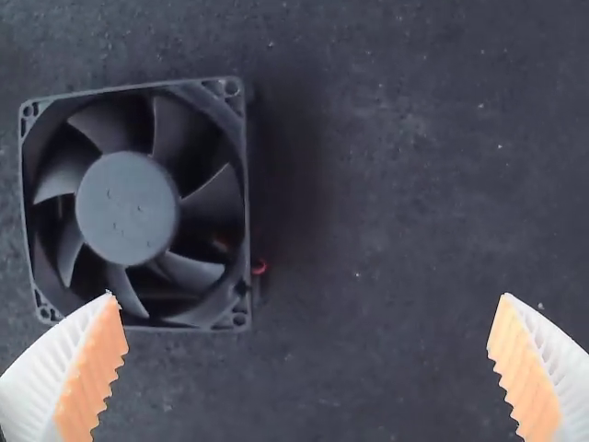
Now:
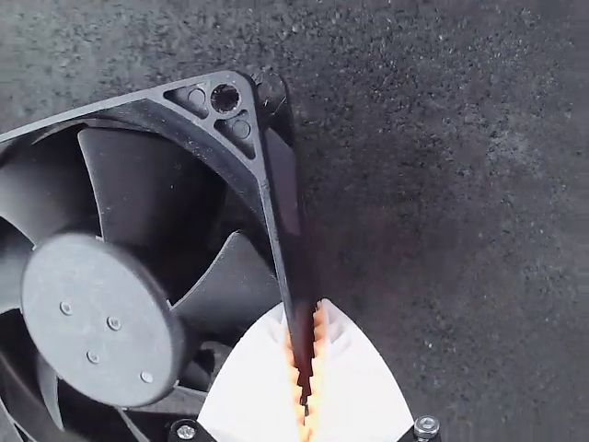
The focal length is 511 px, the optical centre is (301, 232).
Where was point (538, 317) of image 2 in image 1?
[443, 252]
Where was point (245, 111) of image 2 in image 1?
[240, 95]
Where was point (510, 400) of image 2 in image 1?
[427, 321]
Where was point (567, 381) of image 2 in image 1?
[474, 309]
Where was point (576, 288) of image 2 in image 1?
[473, 231]
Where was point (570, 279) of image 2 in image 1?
[467, 223]
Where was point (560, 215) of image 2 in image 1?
[455, 174]
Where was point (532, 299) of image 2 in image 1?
[437, 237]
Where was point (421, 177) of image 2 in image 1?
[351, 144]
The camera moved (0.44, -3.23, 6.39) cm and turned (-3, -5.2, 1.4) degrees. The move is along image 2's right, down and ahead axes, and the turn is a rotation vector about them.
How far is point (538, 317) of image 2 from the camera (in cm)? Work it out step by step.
Same point in image 1: (443, 252)
Lens distortion: too large to triangulate
Depth ≈ 14.9 cm
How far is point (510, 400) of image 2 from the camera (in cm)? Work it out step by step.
Same point in image 1: (427, 321)
Lens distortion: too large to triangulate
Depth ≈ 15.9 cm
